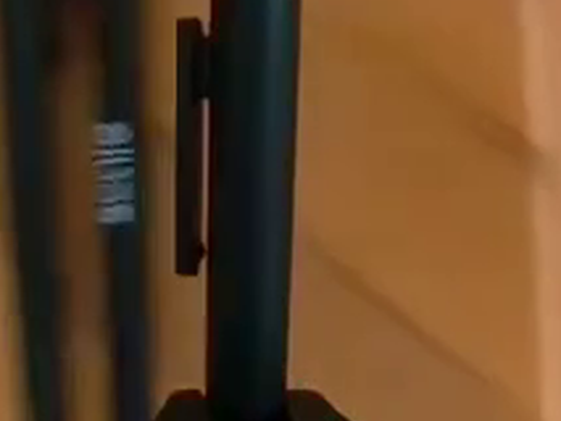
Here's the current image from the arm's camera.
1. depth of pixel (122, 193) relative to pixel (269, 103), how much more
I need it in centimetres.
Approximately 6.6 cm.
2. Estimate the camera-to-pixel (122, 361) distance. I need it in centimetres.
Approximately 16.8 cm.
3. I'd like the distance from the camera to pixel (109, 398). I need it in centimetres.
Approximately 17.2 cm.
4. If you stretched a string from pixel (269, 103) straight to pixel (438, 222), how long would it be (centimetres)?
Approximately 7.5 cm.
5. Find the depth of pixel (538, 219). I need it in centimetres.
Approximately 16.1 cm.
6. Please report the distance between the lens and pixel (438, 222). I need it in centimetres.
Approximately 16.2 cm.
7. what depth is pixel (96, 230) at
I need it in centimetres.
Approximately 16.3 cm.
